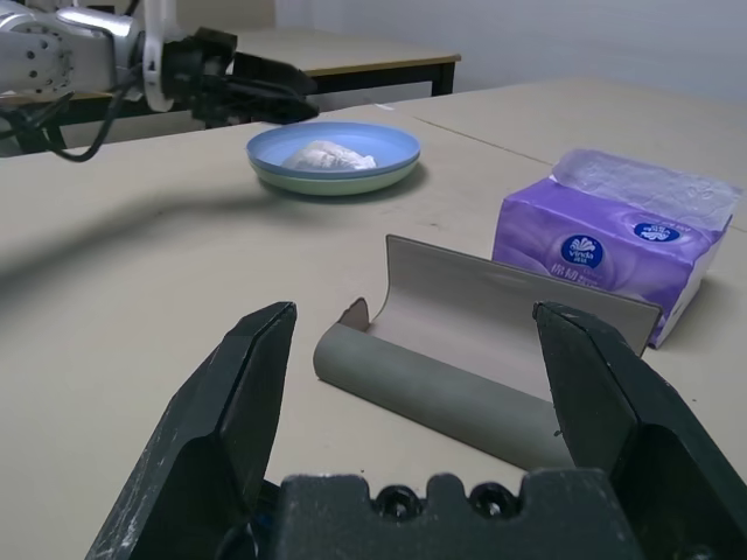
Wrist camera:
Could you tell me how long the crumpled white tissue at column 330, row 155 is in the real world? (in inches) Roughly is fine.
3 in
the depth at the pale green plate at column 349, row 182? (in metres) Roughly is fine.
0.44 m
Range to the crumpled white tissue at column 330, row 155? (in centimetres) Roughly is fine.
45 cm
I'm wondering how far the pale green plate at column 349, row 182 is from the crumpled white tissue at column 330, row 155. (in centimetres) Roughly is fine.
3 cm
